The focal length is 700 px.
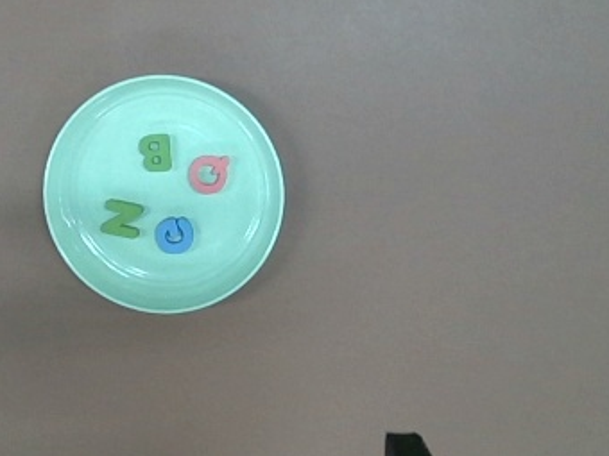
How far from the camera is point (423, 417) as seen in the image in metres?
0.634

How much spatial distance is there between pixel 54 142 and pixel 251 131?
169 millimetres

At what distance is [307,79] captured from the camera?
0.574m

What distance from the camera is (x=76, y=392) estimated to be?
2.005 feet

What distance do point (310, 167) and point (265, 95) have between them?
0.232ft

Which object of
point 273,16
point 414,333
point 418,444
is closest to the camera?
point 418,444

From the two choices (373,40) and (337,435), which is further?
(337,435)

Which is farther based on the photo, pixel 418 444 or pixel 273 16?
pixel 273 16

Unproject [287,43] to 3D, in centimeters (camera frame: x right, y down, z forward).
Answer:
(-1.5, -15.2, 56.7)

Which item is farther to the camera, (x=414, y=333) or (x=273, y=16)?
(x=414, y=333)

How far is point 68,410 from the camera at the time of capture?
2.014 ft

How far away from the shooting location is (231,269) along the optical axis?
0.586 meters

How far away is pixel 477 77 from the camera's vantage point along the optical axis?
58.1 centimetres

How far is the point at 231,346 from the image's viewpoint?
24.10 inches

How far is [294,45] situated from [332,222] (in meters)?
0.152

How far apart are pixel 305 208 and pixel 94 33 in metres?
0.230

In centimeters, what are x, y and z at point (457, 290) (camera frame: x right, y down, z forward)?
(12.9, 5.3, 61.4)

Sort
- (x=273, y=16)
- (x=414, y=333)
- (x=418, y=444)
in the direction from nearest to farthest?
1. (x=418, y=444)
2. (x=273, y=16)
3. (x=414, y=333)

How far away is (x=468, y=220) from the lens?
60.3cm

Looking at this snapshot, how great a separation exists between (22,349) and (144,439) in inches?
5.37

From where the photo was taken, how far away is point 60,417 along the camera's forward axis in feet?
2.017

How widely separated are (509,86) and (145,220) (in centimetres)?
32.2

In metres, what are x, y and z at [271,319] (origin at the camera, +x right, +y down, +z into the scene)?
(-0.030, 0.079, 0.610)
